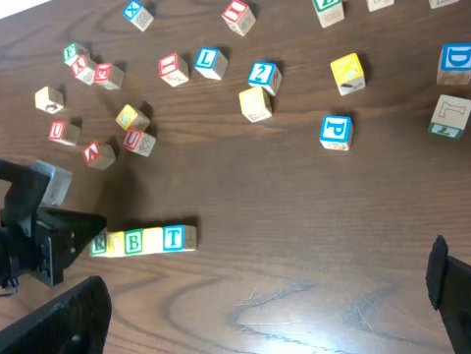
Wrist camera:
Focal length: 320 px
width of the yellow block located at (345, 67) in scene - 29 mm
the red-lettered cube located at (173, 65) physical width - 42 mm
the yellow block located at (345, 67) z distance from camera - 353 mm
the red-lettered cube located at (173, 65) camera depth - 444 mm
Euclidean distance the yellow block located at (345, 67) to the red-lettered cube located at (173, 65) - 238 mm
